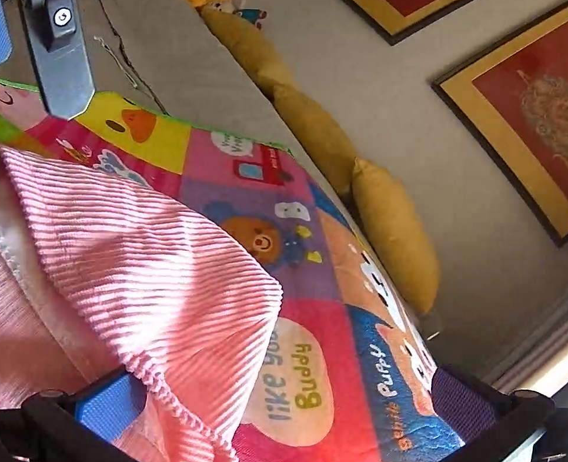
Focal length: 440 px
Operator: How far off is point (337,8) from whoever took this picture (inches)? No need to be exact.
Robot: approx. 62 inches
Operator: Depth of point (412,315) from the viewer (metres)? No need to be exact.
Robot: approx. 1.02 metres
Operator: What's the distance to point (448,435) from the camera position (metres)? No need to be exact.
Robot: approx. 0.44 metres
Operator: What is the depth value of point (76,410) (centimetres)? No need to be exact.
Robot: approx. 9 centimetres
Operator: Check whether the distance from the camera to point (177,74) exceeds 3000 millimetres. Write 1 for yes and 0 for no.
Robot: 0
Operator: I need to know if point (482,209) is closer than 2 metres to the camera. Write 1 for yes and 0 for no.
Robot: 1
